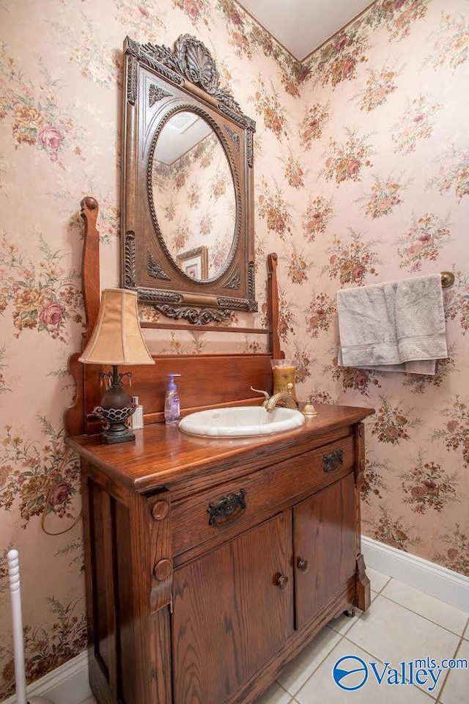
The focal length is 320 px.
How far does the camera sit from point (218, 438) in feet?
2.87

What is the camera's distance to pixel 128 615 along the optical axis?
0.78m

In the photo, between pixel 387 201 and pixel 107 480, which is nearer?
pixel 107 480

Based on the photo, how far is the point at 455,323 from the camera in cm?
132

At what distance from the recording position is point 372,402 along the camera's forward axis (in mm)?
1586

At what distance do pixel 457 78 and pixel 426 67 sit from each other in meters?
0.16

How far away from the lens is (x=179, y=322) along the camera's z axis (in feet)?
4.14

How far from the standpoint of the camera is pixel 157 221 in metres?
1.17

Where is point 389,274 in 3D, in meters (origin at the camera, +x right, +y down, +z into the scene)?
(0.73, -0.37, 1.50)

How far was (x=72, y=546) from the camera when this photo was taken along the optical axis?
99 centimetres

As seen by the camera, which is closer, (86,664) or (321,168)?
(86,664)

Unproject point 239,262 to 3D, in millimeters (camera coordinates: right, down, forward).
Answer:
(25, -412, 1459)

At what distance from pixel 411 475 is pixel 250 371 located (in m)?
0.88

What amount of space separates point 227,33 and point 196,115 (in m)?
0.54

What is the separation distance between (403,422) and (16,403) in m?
1.53

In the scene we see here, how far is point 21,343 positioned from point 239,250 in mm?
941

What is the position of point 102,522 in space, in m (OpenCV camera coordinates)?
(-0.37, 0.48, 0.89)

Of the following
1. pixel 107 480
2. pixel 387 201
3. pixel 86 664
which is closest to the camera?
pixel 107 480

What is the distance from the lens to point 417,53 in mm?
1408

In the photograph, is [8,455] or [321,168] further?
[321,168]

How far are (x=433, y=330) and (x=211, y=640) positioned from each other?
4.29 feet

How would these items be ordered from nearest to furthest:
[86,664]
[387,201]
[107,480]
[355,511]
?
[107,480]
[86,664]
[355,511]
[387,201]

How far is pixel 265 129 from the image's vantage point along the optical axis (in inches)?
64.7
